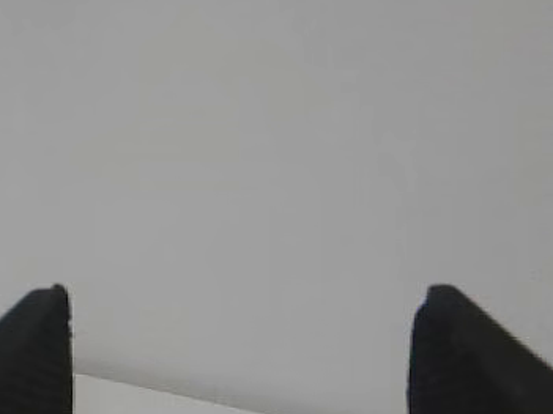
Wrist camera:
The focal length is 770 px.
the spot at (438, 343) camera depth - 0.109 metres
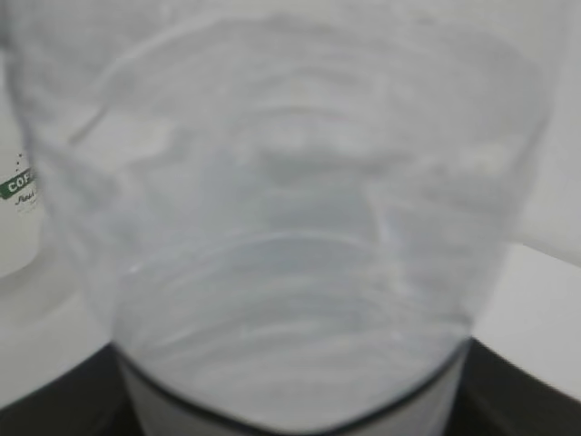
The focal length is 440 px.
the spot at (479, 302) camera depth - 0.381 metres
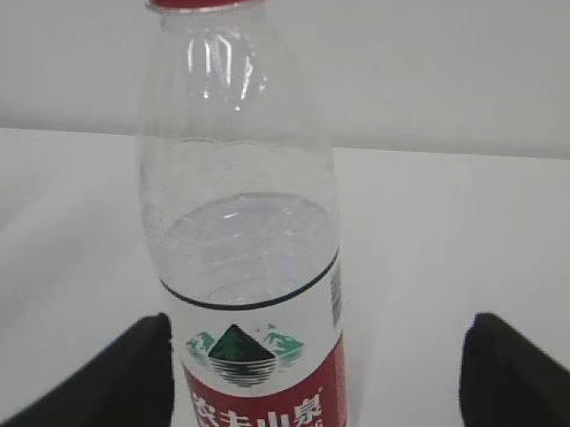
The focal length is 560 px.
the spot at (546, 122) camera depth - 0.461 metres
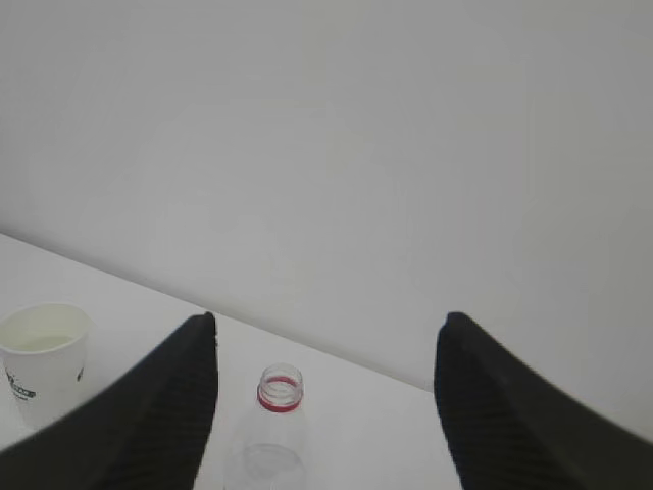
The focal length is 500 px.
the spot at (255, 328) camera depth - 0.734 metres
